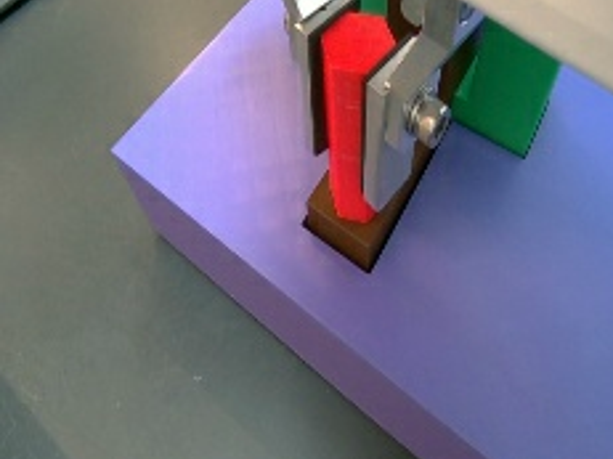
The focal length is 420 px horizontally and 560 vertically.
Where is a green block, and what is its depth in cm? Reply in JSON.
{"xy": [502, 96], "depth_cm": 17.2}
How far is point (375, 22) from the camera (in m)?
0.13
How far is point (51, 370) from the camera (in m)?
0.21
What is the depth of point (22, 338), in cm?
21.7
